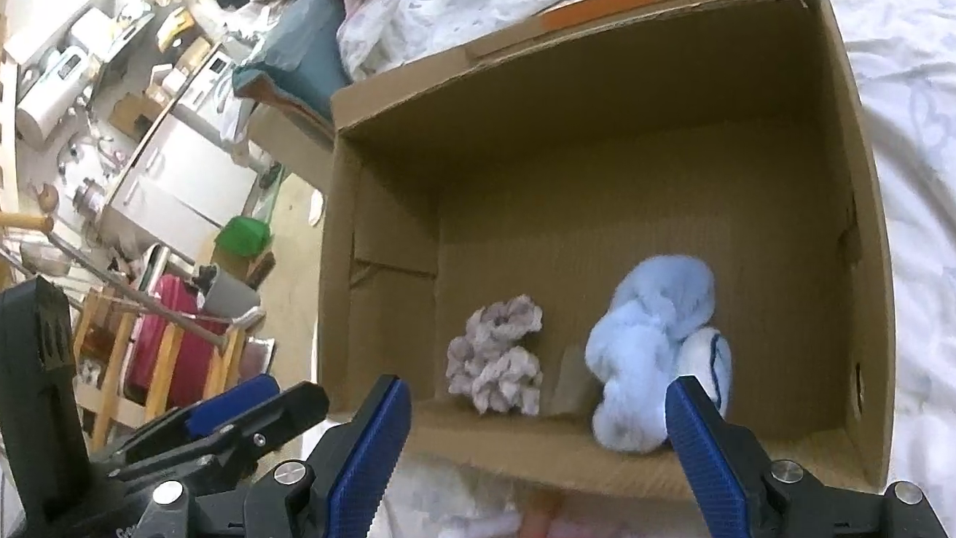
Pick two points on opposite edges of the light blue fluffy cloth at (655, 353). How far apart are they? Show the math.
Actual span ≈ 7.0 cm
Edge pixels: (585, 360), (730, 347)
Span in the image = sqrt((730 - 585)^2 + (360 - 347)^2) = 146 px
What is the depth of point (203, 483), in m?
0.10
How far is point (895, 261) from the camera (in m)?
0.20
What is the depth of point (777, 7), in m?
0.14
